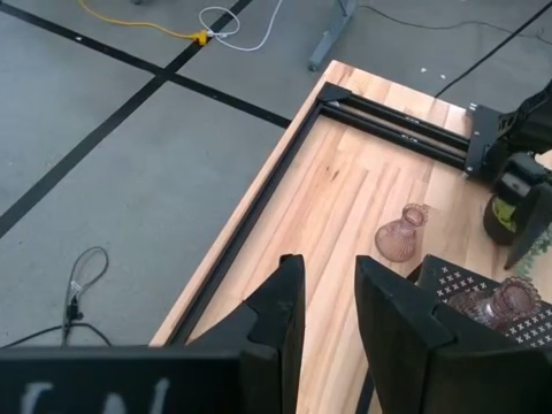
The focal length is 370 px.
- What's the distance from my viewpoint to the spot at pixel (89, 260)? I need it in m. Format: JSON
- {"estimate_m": 1.44}
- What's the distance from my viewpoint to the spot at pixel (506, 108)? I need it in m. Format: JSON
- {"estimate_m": 2.20}
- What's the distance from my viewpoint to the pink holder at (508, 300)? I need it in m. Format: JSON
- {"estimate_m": 0.33}
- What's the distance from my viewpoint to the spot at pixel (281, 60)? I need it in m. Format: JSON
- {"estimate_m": 2.22}
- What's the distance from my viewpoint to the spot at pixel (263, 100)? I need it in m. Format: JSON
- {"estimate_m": 2.01}
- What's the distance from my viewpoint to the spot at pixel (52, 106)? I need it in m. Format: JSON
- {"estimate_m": 1.86}
